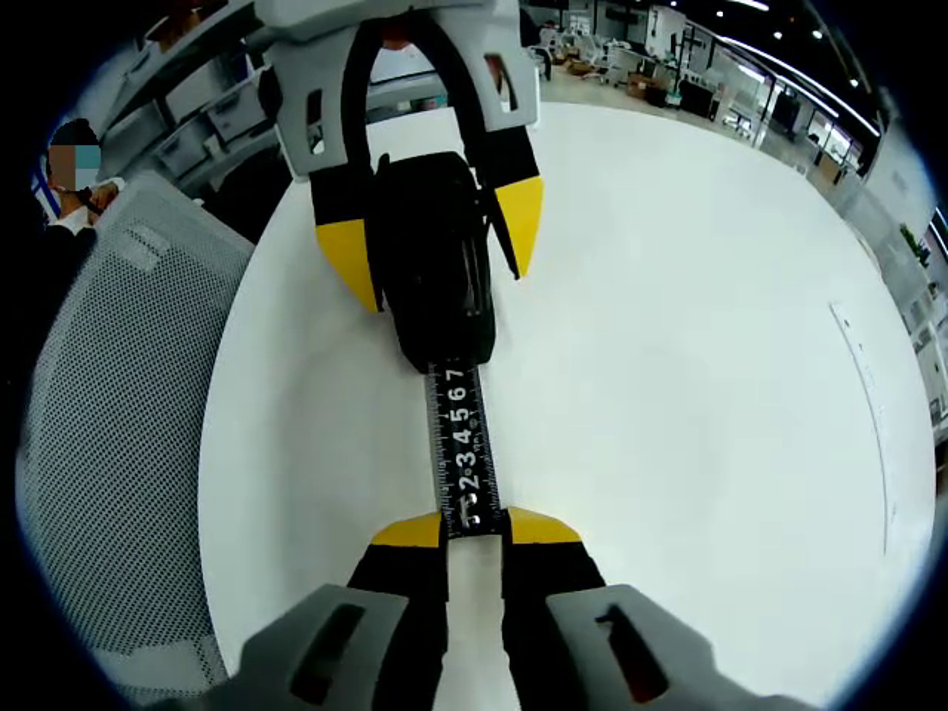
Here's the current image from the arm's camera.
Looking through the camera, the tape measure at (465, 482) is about 12.2 cm away.
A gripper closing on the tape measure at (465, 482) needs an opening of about 2.4 cm.
